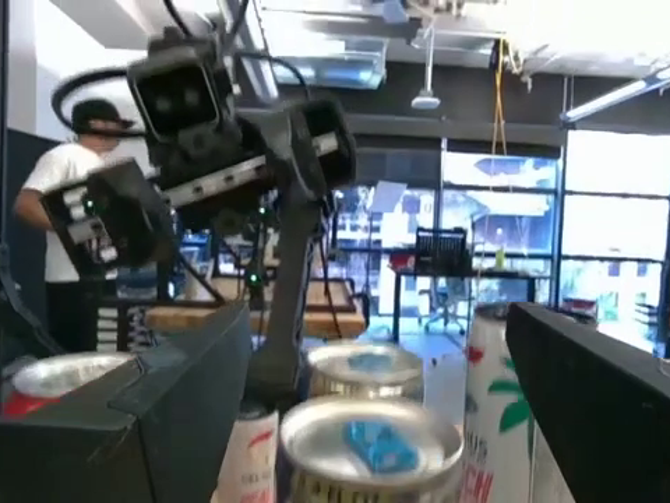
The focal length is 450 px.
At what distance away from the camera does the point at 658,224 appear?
3811 mm

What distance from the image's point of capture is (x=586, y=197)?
12.938ft

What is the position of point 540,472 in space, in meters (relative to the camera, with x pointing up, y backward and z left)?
(-0.090, -0.182, -0.084)

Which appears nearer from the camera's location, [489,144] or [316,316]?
[316,316]

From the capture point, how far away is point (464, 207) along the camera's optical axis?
414.1 cm

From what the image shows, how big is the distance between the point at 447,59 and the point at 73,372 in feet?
14.150

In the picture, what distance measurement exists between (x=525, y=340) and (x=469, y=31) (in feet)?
12.604

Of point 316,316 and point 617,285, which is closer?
point 316,316

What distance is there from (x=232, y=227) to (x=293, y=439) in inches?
7.71

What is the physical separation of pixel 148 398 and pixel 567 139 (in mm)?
4633

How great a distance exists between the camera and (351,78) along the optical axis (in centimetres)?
388.8

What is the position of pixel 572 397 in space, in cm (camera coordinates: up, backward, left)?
(-2.7, -8.1, -4.3)

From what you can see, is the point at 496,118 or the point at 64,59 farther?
the point at 496,118

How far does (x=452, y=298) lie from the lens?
379.6 centimetres

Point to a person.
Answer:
[60,263]

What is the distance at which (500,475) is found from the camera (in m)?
0.188

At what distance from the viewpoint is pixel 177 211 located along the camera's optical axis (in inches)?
11.26

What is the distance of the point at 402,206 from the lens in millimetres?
4153
